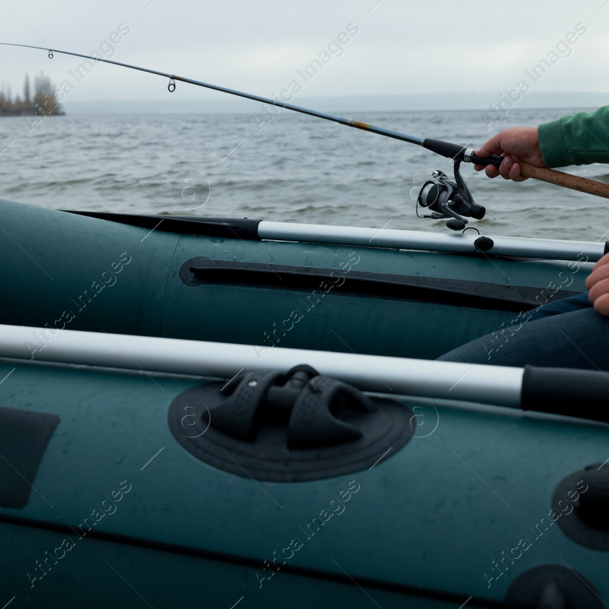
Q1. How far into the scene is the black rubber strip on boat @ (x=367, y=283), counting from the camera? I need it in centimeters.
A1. roughly 140.7 centimeters

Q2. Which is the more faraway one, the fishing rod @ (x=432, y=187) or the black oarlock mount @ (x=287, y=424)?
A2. the fishing rod

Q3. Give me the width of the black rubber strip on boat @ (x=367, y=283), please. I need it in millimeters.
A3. roughly 37 millimeters

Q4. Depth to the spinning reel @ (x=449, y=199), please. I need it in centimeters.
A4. roughly 151.7 centimeters

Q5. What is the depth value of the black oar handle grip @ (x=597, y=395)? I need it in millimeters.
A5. roughly 848 millimeters

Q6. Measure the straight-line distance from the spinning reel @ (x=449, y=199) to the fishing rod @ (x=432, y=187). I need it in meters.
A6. roughly 0.046 meters

